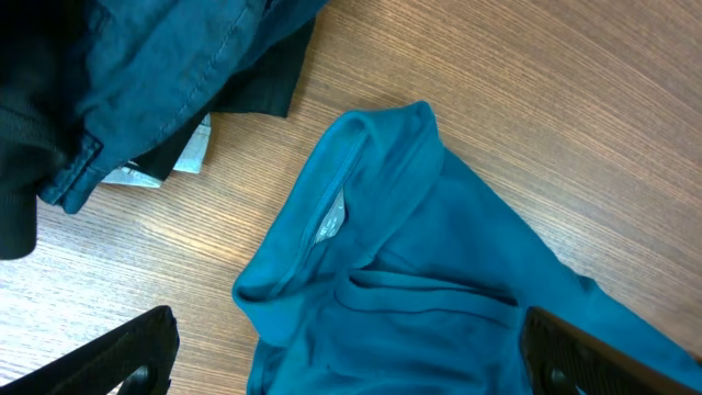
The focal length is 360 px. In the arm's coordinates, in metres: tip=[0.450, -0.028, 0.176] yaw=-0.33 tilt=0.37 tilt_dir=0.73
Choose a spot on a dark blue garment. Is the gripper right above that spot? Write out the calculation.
Dark blue garment: at (165, 66)
Going straight down, the gripper lands at: (307, 213)
Error right in the picture ≈ -0.073 m
Error up in the picture ≈ 0.086 m
Picture right, in the arm's axes = (cos(yaw), sin(yaw)) = (cos(-0.33), sin(-0.33)) = (0.946, -0.324)
Picture up, in the arm's axes = (-sin(yaw), cos(yaw)) = (0.324, 0.946)
Move = error right × picture right + error up × picture up = -0.073 × (0.946, -0.324) + 0.086 × (0.324, 0.946) = (-0.041, 0.105) m
Goal = tip + move = (0.450, -0.028) + (-0.041, 0.105) = (0.409, 0.077) m
Distance to move = √((-0.041)² + 0.105²) = 0.113 m
Lined up (within 0.02 m)? 0.113 ≥ 0.02, so no
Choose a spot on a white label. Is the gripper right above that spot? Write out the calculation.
White label: at (330, 218)
Going straight down, the gripper lands at: (307, 213)
Error right in the picture ≈ 0.018 m
Error up in the picture ≈ -0.006 m
Picture right, in the arm's axes = (cos(yaw), sin(yaw)) = (cos(-0.33), sin(-0.33)) = (0.946, -0.324)
Picture up, in the arm's axes = (-sin(yaw), cos(yaw)) = (0.324, 0.946)
Move = error right × picture right + error up × picture up = 0.018 × (0.946, -0.324) + (-0.006) × (0.324, 0.946) = (0.015, -0.012) m
Goal = tip + move = (0.450, -0.028) + (0.015, -0.012) = (0.465, -0.040) m
Distance to move = √(0.015² + (-0.012)²) = 0.019 m
Lined up (within 0.02 m)? 0.019 < 0.02, so yes
